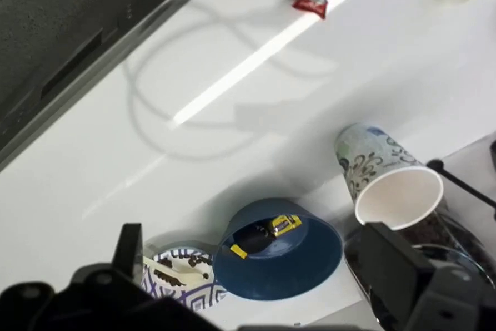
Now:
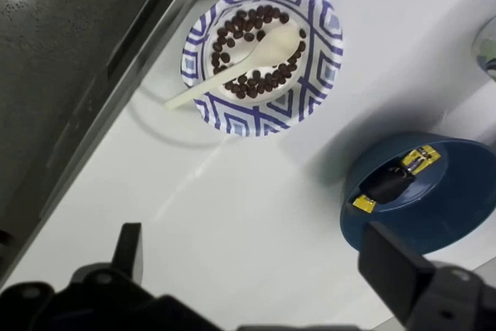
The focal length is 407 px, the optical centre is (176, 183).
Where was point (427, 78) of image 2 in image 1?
[298, 160]
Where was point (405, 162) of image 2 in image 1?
[274, 222]
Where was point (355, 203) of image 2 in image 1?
[232, 247]
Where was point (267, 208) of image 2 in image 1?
[159, 239]
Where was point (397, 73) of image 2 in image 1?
[276, 152]
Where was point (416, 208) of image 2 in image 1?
[277, 262]
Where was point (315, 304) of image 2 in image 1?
hidden
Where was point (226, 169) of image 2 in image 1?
[127, 199]
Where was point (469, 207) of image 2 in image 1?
[315, 269]
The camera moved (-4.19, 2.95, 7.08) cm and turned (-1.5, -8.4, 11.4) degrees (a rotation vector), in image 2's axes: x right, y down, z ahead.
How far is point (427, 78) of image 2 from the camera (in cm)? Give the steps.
In image 1: (298, 160)
Lens distortion: small
Without the rotation = (298, 160) rotated by (1.5, 8.4, -11.4) degrees = (358, 116)
Disparity in x = 358 - 427 = -69 px
Pixels from centre = 358 - 176 = 182 px
Depth = (focal length · move right - pixels from centre · move ahead) / disparity = (407 · (-4.19) - 182 · 7.08) / (-69) = (-1705.33 - 1288.56) / (-69) = -2993.89 / (-69) = 43.4 cm
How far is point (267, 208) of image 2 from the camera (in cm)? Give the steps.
In image 1: (159, 239)
Lens distortion: small
Without the rotation = (159, 239) rotated by (1.5, 8.4, -11.4) degrees = (229, 225)
Disparity in x = 229 - 267 = -38 px
Pixels from centre = 229 - 176 = 53 px
Depth = (focal length · move right - pixels from centre · move ahead) / disparity = (407 · (-4.19) - 53 · 7.08) / (-38) = (-1705.33 - 375.24) / (-38) = -2080.57 / (-38) = 54.8 cm
